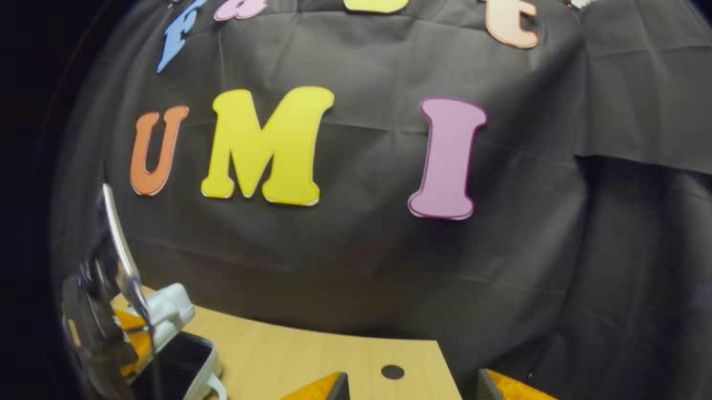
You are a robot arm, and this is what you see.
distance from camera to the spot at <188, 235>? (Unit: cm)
around 82.4 cm
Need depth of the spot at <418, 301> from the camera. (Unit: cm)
around 80.0 cm
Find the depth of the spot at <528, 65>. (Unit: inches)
around 29.6 in
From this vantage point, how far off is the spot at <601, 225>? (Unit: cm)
around 70.4 cm
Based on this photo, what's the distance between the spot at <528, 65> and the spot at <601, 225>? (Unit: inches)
around 22.9 in
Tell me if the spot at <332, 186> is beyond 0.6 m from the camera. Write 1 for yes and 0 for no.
1
